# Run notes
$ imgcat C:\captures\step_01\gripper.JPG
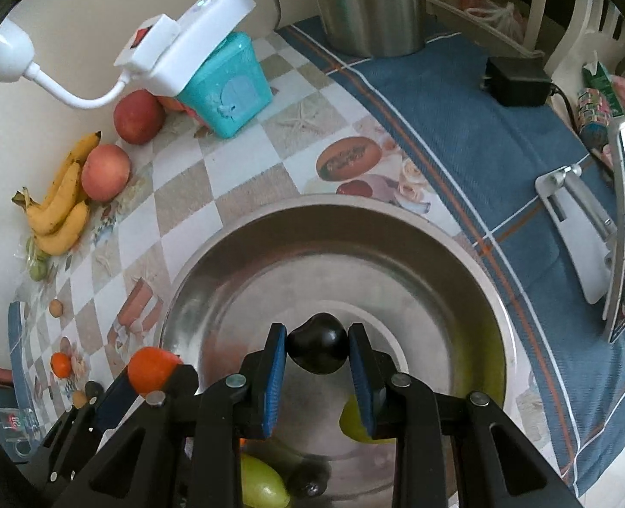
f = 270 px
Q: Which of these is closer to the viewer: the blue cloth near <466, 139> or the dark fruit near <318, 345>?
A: dark fruit
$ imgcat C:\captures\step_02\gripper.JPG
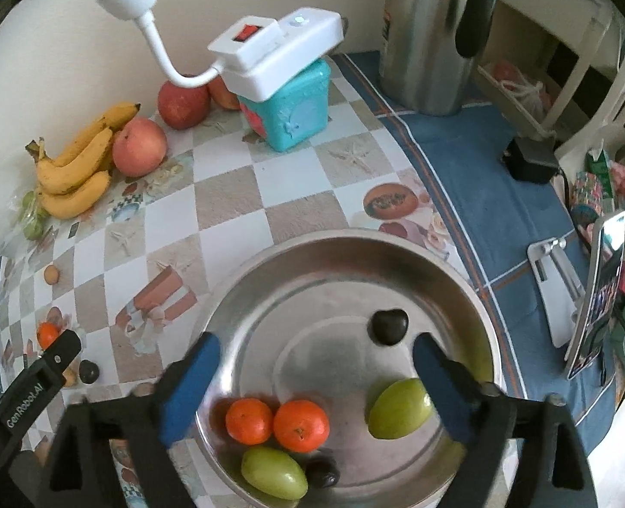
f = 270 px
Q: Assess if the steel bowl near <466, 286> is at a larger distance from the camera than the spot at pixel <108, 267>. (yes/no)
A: no
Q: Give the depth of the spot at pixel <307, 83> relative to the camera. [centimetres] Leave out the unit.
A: 19.7
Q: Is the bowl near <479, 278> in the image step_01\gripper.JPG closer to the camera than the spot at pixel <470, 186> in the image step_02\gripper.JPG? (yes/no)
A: yes
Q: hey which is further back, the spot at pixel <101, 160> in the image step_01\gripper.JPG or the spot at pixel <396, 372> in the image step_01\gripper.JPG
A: spot at pixel <101, 160> in the image step_01\gripper.JPG
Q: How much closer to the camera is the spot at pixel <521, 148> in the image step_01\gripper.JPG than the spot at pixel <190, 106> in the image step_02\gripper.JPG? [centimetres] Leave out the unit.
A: 10.1
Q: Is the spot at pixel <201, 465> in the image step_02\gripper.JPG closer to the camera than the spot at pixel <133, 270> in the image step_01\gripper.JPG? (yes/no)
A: yes
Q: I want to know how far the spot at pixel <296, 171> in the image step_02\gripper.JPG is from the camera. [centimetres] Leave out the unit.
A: 25.5
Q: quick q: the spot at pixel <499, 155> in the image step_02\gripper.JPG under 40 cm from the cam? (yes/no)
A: yes
